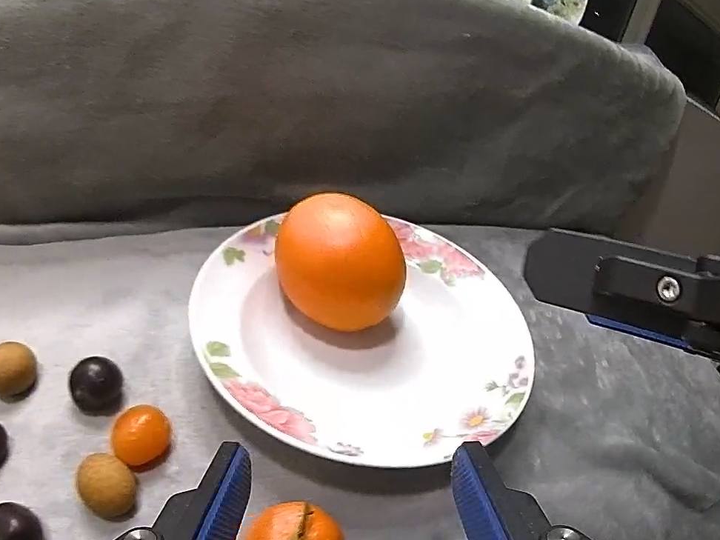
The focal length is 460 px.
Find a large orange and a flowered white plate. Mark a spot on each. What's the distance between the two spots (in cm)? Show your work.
Large orange: pixel (341, 261), depth ≈ 21.6 cm
Flowered white plate: pixel (361, 412), depth ≈ 21.8 cm
Difference in the image plane ≈ 7.4 cm
Depth difference = 21.8 - 21.6 = 0.2 cm
Total distance = sqrt(difference in the image plane^2 + depth difference^2) = sqrt(7.4^2 + 0.2^2) = 7.4 cm
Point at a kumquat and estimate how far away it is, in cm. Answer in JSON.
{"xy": [141, 435], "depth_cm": 17.3}
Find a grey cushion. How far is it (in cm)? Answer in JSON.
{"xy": [213, 87], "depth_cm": 22.8}
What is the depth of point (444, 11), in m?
0.23
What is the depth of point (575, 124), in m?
0.32
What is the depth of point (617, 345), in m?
0.30
